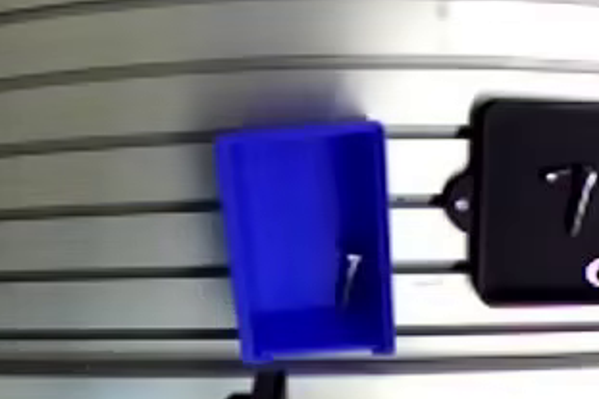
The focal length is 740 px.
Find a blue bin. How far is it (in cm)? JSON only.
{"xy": [295, 199], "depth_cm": 52.2}
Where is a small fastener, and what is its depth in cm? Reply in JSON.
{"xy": [347, 276], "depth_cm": 53.3}
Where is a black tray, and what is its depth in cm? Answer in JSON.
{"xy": [528, 257], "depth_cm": 53.6}
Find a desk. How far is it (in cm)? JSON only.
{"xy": [66, 180], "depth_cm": 51.7}
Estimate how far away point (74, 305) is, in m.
0.55
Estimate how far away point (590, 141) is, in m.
0.51
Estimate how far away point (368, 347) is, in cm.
51.2
